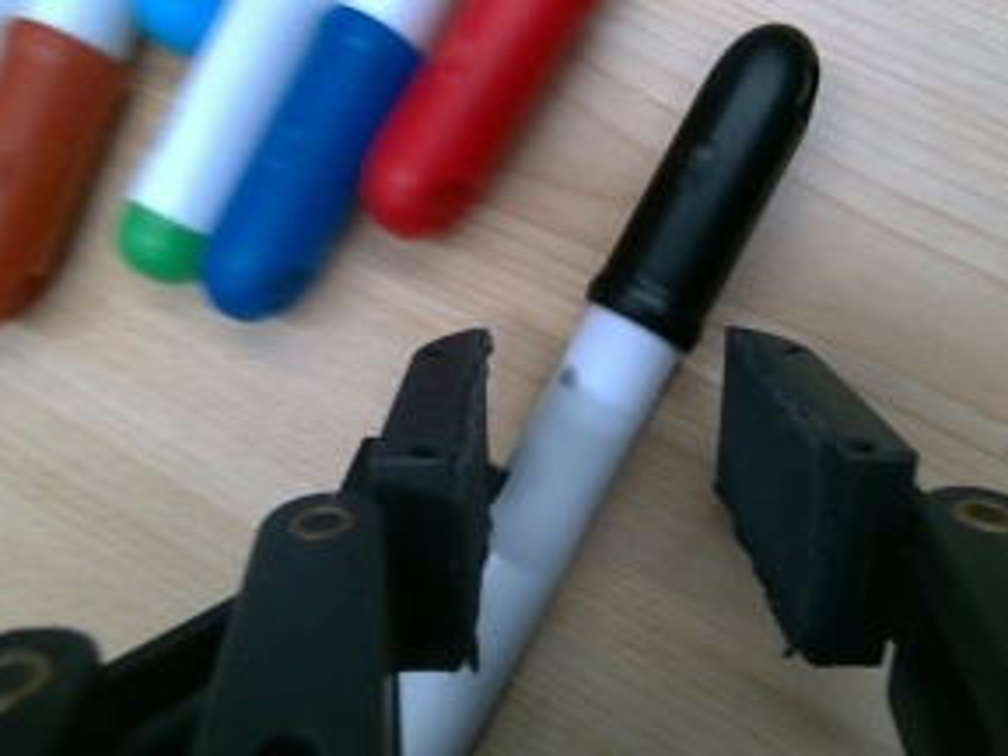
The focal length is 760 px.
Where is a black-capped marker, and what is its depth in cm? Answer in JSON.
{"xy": [677, 250], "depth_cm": 10.4}
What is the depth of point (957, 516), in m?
0.066
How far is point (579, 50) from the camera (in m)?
0.121
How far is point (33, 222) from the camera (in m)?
0.116
